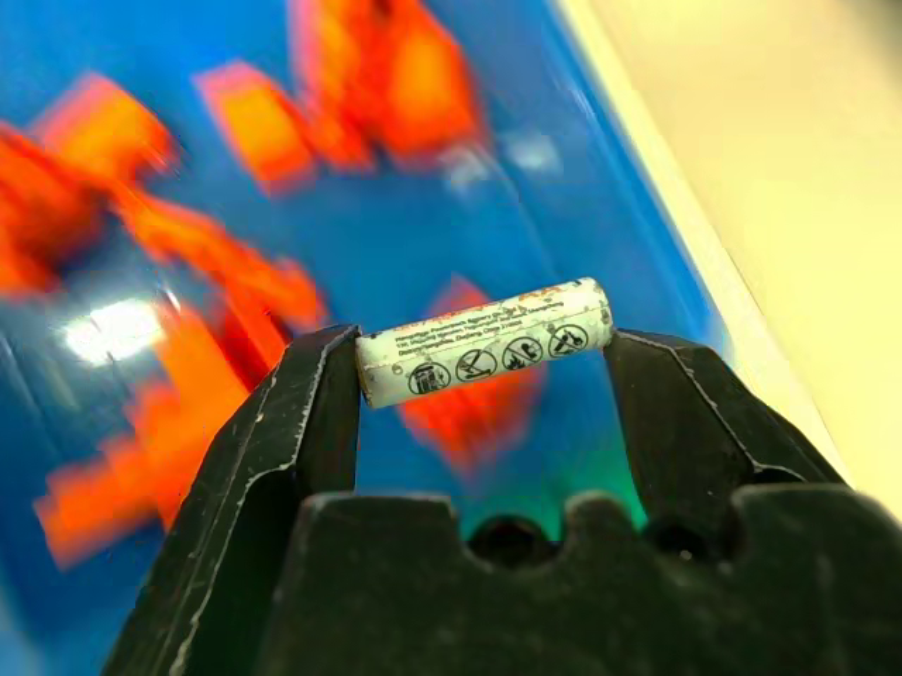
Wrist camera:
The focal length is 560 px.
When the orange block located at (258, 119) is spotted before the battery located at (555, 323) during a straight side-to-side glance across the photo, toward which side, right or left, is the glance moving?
Right.
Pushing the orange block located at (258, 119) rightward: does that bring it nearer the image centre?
Yes.
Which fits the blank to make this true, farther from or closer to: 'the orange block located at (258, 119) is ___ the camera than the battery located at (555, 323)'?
Farther from.
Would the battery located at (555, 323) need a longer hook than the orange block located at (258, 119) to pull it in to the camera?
No.
